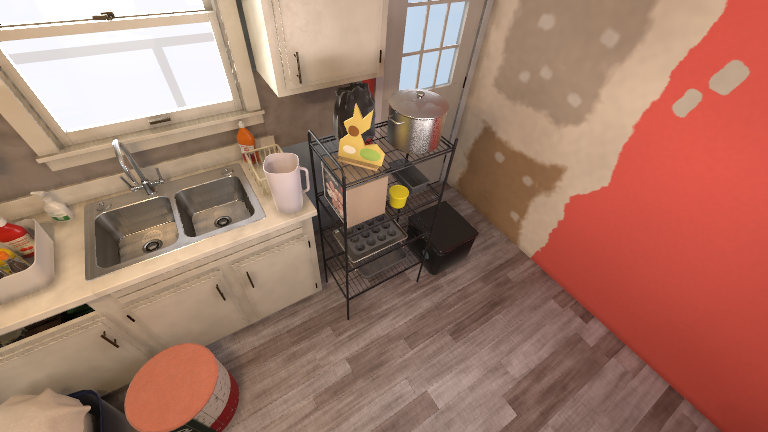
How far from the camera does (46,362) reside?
134.2 cm

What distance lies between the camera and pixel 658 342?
2.001 m

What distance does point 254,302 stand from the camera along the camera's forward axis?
6.134ft

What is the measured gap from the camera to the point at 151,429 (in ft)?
4.417

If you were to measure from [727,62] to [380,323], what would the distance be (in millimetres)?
2212

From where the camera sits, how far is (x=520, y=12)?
78.64 inches

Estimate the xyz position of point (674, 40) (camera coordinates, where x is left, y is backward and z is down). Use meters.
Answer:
(-1.341, -1.447, -0.810)

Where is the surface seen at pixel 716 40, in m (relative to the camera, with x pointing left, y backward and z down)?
(-1.419, -1.338, -0.749)

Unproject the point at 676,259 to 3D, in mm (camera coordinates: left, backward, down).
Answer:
(-1635, -1753, 243)

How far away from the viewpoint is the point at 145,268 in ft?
4.354

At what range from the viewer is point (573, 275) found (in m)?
2.361

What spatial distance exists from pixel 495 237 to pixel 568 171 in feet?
2.895

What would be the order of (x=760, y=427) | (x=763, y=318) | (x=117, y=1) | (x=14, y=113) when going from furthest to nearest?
(x=117, y=1), (x=760, y=427), (x=763, y=318), (x=14, y=113)

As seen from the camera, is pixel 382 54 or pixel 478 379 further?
pixel 478 379

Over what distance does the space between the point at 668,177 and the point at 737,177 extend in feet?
0.817

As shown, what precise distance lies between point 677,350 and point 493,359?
3.585 ft

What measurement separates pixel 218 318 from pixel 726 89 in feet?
8.906

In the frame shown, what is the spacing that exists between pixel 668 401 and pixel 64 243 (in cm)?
341.1

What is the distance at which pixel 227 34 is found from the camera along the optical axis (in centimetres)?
142.8

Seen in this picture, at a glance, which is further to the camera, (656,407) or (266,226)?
(656,407)

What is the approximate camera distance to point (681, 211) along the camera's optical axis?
1655 mm

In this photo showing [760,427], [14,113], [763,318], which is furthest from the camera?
[760,427]

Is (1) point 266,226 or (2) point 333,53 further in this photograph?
(1) point 266,226
